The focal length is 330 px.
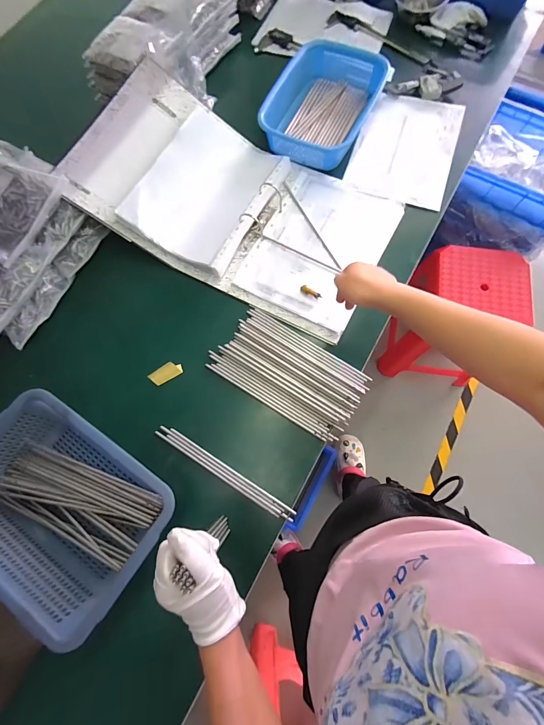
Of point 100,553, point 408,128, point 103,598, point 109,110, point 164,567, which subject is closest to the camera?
point 164,567

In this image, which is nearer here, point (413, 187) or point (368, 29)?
point (413, 187)

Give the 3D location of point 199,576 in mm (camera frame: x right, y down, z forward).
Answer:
(-65, 192, 294)

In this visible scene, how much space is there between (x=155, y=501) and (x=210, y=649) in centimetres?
23.8

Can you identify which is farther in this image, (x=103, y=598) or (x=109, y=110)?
(x=109, y=110)

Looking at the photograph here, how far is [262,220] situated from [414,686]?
26.86 inches

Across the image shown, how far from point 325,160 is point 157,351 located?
53.5cm

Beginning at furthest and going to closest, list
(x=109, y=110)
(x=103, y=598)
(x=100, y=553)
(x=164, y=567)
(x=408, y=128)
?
(x=408, y=128) > (x=109, y=110) > (x=100, y=553) > (x=103, y=598) > (x=164, y=567)

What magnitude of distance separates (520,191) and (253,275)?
33.41 inches

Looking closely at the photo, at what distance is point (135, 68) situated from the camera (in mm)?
643

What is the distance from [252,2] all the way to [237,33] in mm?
114

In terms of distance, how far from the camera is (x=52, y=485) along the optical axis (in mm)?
530

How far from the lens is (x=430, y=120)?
0.718m

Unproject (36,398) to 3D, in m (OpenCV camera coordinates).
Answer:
(-0.371, 0.058, 0.518)

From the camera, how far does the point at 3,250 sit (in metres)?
0.567

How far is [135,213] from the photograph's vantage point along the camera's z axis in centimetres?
62.9

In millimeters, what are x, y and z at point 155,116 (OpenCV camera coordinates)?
(-233, -490, 653)

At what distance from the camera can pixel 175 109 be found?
2.188 feet

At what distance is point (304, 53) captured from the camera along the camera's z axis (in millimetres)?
692

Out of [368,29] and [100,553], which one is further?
[368,29]

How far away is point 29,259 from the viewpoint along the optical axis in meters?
0.598

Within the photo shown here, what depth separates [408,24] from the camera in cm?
77.9

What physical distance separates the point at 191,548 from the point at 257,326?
0.400 meters
